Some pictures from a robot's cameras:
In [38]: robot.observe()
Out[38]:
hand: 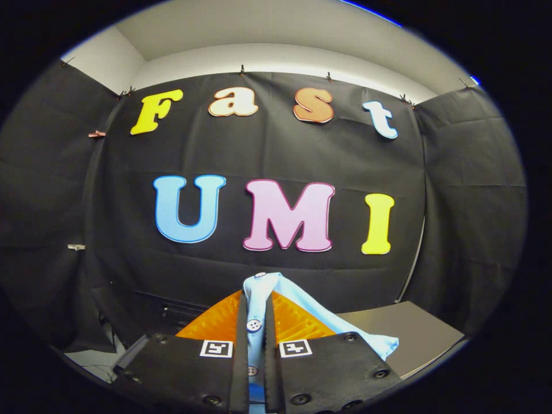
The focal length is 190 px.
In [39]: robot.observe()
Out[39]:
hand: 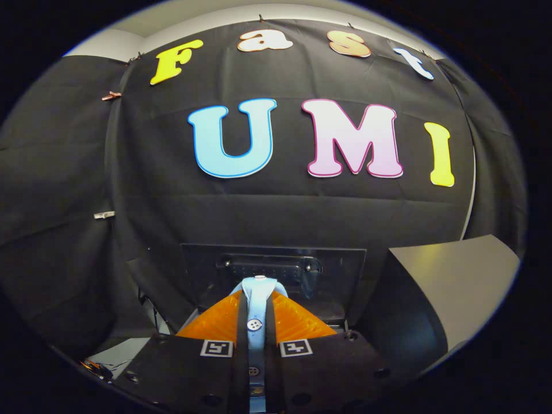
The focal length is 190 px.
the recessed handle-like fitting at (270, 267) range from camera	333mm
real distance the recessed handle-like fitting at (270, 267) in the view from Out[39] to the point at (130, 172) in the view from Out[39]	793mm
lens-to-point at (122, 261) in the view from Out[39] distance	687mm
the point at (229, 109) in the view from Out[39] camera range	573mm
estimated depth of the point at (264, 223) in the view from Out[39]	672mm
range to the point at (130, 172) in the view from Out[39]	659mm
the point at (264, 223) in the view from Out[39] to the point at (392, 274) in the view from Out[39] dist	481mm
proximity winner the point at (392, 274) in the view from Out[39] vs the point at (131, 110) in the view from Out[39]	The point at (392, 274) in the view from Out[39]
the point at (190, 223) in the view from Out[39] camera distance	699mm
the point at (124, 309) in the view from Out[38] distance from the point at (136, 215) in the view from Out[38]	666mm
